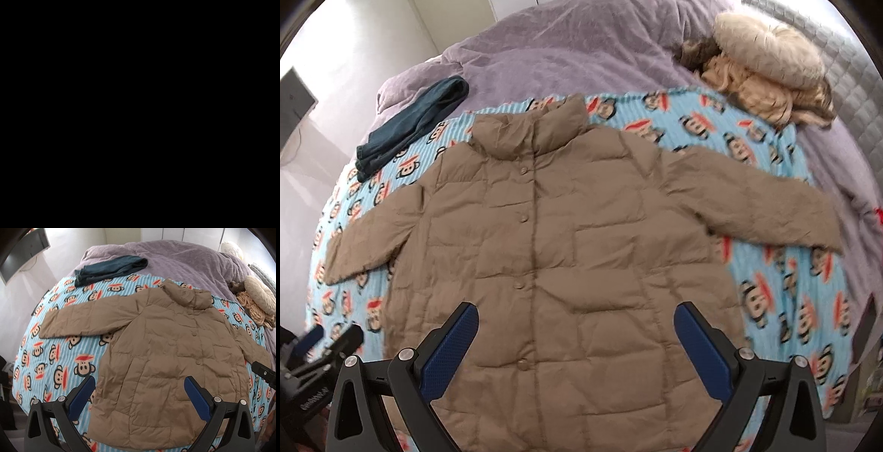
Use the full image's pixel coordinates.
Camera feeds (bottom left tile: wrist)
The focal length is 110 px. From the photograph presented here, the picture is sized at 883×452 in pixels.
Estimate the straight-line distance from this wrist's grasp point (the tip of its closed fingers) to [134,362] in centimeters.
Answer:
11.3

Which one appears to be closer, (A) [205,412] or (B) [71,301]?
(A) [205,412]

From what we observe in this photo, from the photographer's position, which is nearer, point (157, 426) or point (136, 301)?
point (157, 426)

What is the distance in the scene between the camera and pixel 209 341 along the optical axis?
0.932 feet

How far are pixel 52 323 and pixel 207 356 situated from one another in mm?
529

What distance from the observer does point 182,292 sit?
0.337 meters

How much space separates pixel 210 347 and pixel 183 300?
19.5 cm

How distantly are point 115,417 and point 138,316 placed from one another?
0.261 m

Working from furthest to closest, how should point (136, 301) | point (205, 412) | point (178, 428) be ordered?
point (136, 301)
point (178, 428)
point (205, 412)

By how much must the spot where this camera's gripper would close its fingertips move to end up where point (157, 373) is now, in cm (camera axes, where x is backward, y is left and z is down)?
(-9.9, -4.2, 2.8)

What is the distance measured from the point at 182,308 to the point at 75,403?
38.7 cm

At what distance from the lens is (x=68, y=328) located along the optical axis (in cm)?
28.3

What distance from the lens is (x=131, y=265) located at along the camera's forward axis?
0.476 meters

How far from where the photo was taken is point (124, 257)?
0.471 metres

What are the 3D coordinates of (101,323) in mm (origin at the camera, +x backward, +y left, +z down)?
(-283, 103, -60)

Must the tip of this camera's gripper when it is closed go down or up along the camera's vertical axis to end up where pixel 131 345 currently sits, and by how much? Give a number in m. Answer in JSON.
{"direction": "up", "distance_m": 0.035}

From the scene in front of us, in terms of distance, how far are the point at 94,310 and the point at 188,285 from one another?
1.514 ft

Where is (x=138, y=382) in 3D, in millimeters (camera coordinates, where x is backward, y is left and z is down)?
(-222, 0, 81)

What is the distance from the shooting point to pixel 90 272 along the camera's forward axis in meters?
0.411

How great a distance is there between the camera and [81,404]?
0.074 m

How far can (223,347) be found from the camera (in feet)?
0.907

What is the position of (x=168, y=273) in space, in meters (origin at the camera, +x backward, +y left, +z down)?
(-0.477, -0.162, -0.401)

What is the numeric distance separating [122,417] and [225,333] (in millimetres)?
431

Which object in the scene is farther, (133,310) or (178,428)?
(133,310)

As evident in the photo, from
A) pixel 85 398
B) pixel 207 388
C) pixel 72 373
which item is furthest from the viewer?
pixel 72 373

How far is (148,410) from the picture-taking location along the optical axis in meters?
0.194

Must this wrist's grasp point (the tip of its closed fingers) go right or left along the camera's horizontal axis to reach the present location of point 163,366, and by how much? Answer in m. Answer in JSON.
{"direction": "right", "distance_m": 0.057}
